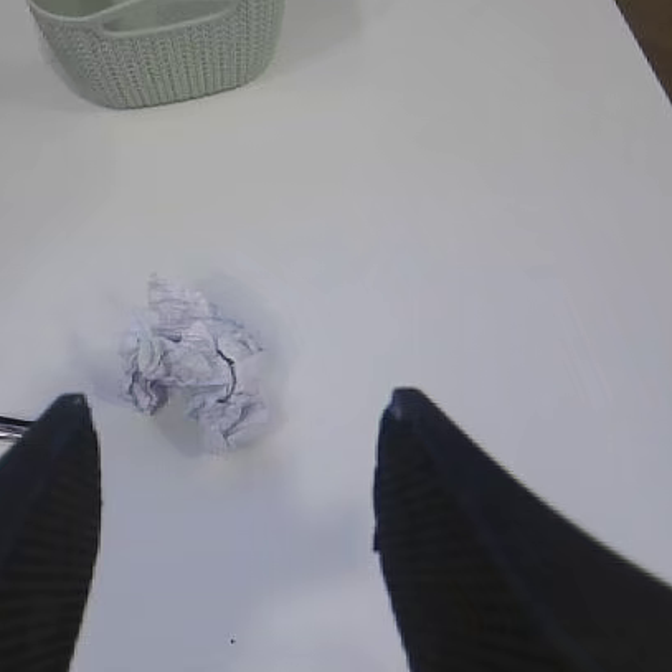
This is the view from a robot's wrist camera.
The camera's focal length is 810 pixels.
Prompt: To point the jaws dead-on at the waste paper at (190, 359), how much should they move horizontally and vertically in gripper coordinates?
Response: Left: 1.5 cm, down: 13.2 cm.

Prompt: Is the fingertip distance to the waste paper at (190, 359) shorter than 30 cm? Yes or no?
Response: Yes.

